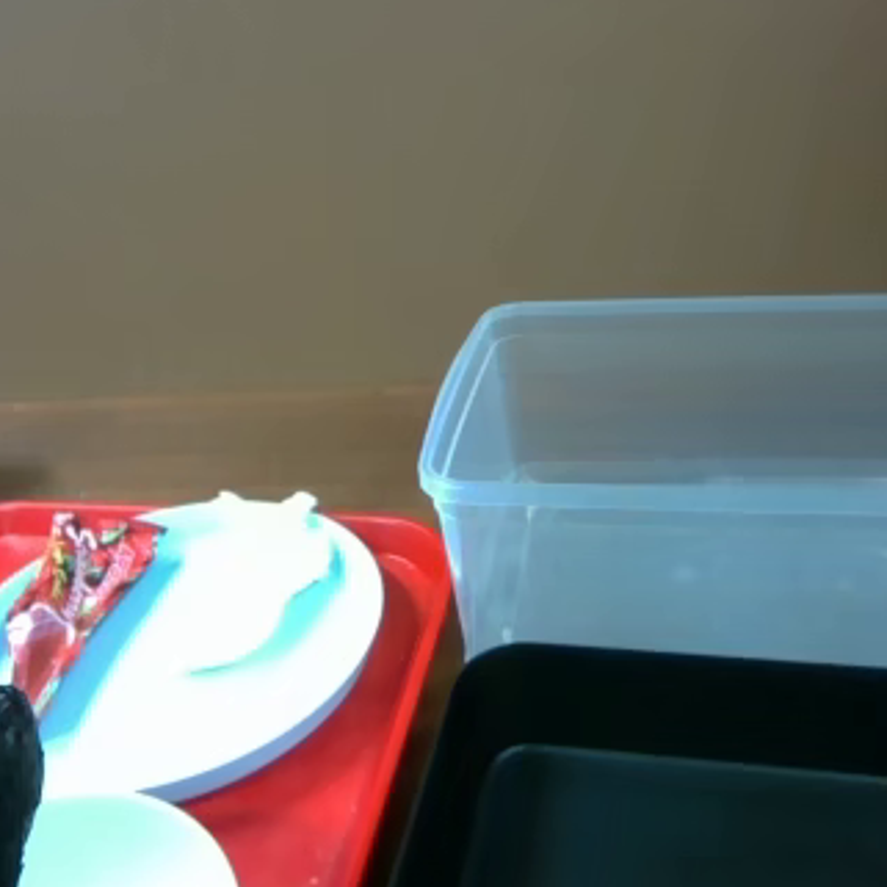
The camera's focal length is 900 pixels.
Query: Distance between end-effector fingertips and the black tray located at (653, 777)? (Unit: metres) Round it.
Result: About 0.24 meters
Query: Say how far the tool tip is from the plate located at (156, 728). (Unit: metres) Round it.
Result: About 0.29 meters
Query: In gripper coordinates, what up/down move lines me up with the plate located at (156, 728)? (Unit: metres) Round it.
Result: Down 0.19 meters
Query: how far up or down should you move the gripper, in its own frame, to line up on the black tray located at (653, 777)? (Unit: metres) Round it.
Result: Down 0.17 meters
